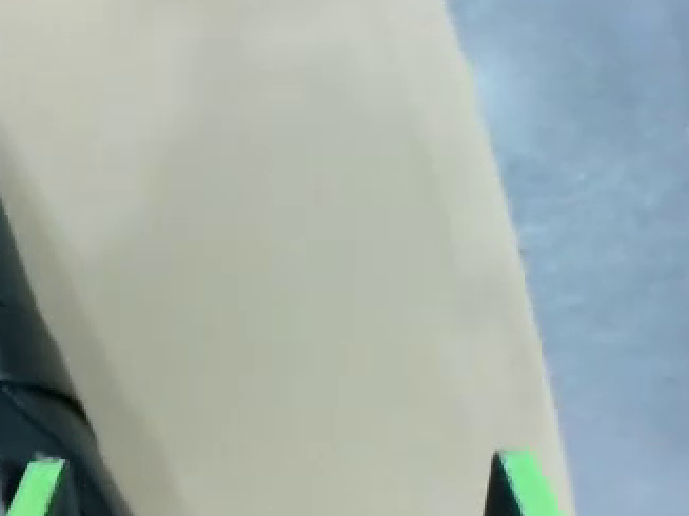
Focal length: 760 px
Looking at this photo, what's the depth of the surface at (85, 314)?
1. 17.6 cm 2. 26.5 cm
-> 2
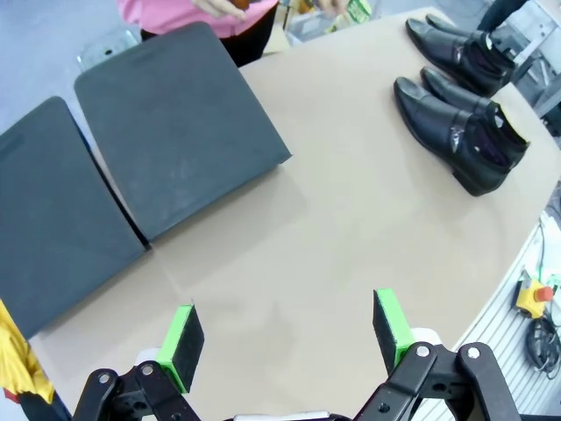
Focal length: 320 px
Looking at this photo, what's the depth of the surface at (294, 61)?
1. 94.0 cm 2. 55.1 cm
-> 2
